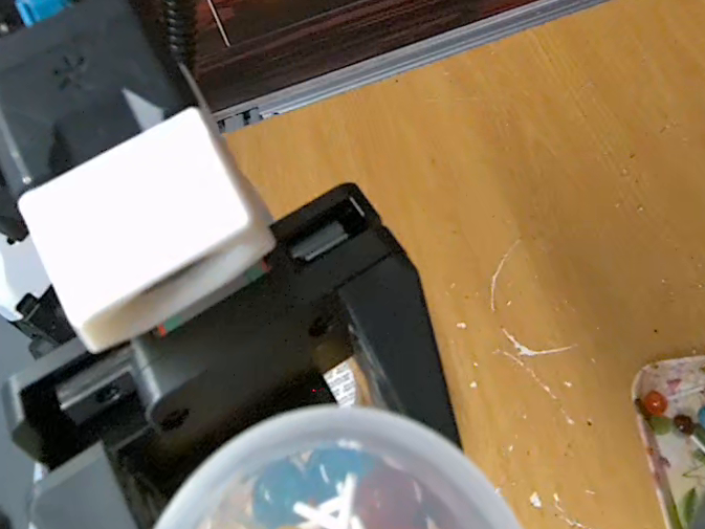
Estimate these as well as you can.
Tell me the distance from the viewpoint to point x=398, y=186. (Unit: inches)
It's about 25.8 inches away.
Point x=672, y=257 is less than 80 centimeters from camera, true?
Yes
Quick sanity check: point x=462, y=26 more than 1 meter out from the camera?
No
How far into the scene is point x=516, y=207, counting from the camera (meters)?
I'd say 0.613 meters.
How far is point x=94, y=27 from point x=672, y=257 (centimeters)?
About 53.3 centimeters, straight-line.
